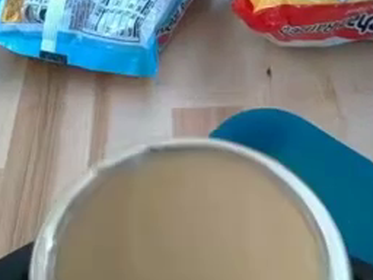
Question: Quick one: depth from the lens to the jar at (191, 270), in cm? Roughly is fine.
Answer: Depth: 8 cm.

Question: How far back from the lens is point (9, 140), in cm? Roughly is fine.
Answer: The camera is 25 cm from point (9, 140).

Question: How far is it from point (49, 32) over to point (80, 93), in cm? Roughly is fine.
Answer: About 4 cm, straight-line.

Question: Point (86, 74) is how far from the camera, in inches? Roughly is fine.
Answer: Close to 11 in.

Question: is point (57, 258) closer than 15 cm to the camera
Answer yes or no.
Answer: Yes

